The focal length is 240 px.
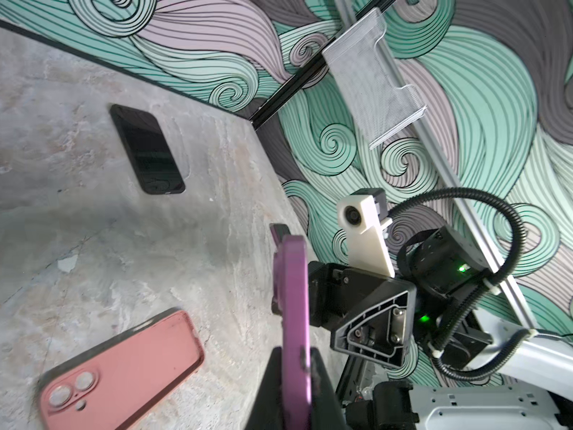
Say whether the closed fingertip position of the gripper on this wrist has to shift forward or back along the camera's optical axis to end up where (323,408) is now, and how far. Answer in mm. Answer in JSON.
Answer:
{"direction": "back", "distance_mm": 30}

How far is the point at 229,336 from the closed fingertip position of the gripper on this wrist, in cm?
32.1

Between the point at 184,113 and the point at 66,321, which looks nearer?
the point at 66,321

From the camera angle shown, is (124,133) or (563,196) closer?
(124,133)

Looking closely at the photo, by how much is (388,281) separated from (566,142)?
2.098 ft

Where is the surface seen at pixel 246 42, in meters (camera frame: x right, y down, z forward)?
(-0.095, -0.383, 0.588)

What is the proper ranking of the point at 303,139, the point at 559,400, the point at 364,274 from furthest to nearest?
the point at 303,139, the point at 559,400, the point at 364,274

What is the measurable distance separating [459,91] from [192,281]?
727 millimetres

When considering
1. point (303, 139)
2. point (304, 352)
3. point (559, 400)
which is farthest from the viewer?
point (303, 139)

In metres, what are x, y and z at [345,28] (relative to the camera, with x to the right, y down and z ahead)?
(0.157, -0.455, 0.638)

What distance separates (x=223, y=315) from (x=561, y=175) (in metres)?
0.769

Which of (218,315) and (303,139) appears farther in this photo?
(303,139)

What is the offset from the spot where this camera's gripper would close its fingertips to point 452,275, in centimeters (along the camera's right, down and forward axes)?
(16.8, 0.4, 14.7)

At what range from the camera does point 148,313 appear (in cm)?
30.3

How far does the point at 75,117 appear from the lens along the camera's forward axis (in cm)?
35.1

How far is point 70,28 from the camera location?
40.2 centimetres

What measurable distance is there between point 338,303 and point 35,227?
327 millimetres

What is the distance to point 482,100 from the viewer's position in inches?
22.65

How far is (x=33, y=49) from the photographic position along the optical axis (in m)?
0.349

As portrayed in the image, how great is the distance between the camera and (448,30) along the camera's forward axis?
0.593 meters

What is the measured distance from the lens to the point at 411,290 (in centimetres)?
20.2

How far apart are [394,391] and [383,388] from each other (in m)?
0.023

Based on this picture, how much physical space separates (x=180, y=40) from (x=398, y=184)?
621 millimetres

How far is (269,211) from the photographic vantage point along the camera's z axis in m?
0.637

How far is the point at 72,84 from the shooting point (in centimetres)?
37.1

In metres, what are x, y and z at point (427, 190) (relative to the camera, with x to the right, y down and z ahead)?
(0.390, -0.062, 0.653)

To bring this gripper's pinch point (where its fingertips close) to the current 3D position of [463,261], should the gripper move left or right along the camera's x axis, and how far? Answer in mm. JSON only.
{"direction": "right", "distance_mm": 175}
